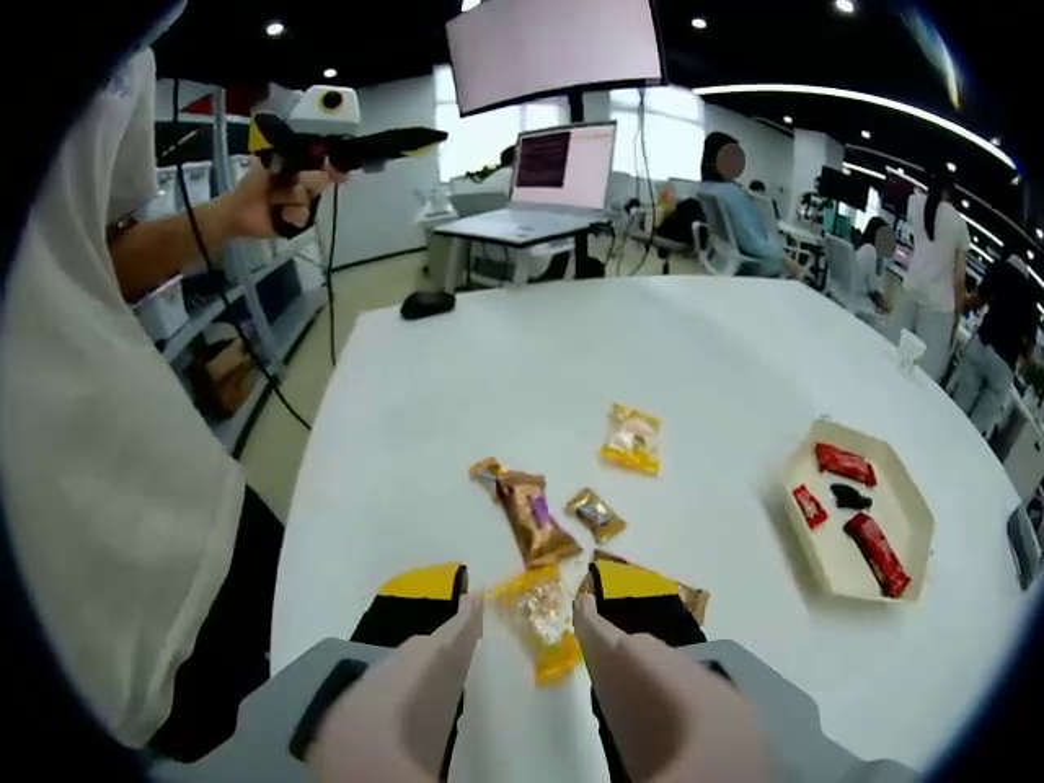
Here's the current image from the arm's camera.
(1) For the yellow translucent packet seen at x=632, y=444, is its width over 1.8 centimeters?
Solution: yes
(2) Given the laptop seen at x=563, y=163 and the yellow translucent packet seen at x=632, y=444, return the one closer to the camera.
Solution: the yellow translucent packet
